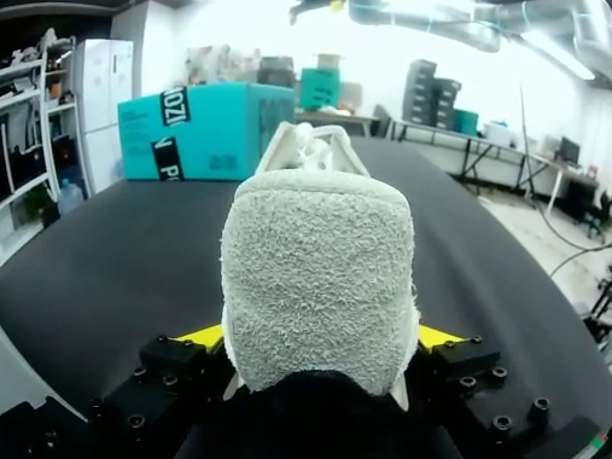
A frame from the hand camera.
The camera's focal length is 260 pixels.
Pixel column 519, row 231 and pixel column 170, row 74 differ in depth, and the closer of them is pixel column 519, row 231.
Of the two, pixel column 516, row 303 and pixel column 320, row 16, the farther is pixel column 320, row 16.
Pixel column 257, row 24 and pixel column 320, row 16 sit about 2.6 ft from each other.
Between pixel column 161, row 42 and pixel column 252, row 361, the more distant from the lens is pixel column 161, row 42.
